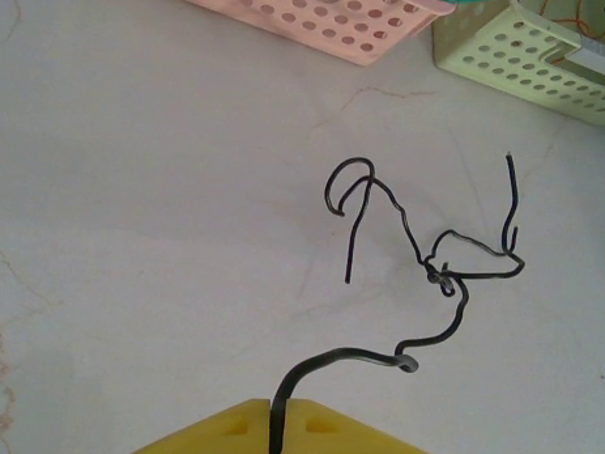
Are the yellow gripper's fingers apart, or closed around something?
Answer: Closed around a black wire
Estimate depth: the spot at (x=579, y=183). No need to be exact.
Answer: Around 45 cm
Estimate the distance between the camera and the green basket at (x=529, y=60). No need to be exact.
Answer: Around 39 cm
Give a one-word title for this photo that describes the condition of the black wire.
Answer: Twisted
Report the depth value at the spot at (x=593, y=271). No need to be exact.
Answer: Around 43 cm
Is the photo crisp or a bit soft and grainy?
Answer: The image is a bit soft and grainy, though the main shapes are easy to make out.
